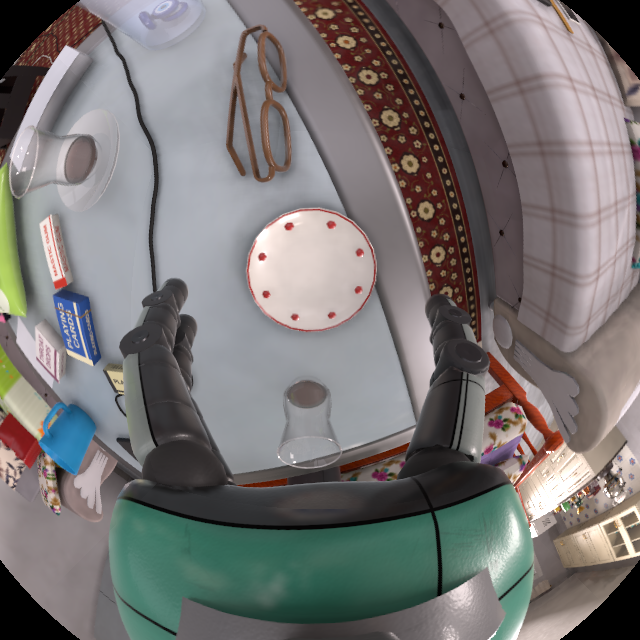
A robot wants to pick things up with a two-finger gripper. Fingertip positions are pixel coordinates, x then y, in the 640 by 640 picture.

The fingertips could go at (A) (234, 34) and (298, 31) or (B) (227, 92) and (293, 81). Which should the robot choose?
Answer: B

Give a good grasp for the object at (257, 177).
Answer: [[220, 109], [300, 101]]

